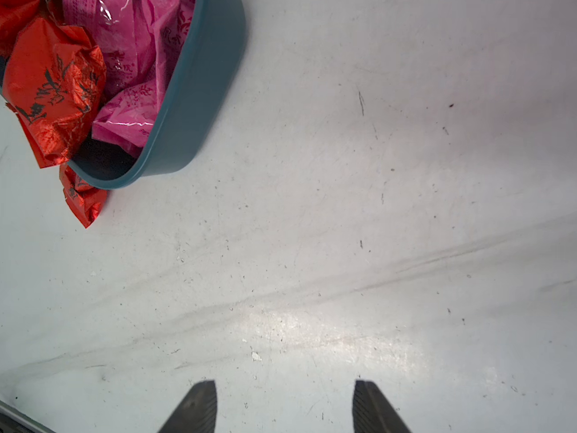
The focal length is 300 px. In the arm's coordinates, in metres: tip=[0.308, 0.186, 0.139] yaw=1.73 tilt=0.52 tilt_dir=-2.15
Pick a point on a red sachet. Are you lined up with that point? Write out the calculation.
Red sachet: pixel (54, 80)
Going straight down, the gripper lands at: (358, 286)
Gap right in the image ≈ -0.180 m
Gap up in the image ≈ 0.124 m
Image right, in the arm's axes = (cos(yaw), sin(yaw)) = (cos(1.73), sin(1.73)) = (-0.159, 0.987)
Image up, in the arm's axes = (-sin(yaw), cos(yaw)) = (-0.987, -0.159)
Move = gap right · image right + gap up · image up = -0.180 · (-0.159, 0.987) + 0.124 · (-0.987, -0.159) = (-0.094, -0.197) m
New position = tip + move = (0.308, 0.186) + (-0.094, -0.197) = (0.214, -0.011) m
Distance to move = √((-0.094)² + (-0.197)²) = 0.218 m
Lined up (within 0.02 m)? 0.218 ≥ 0.02, so no
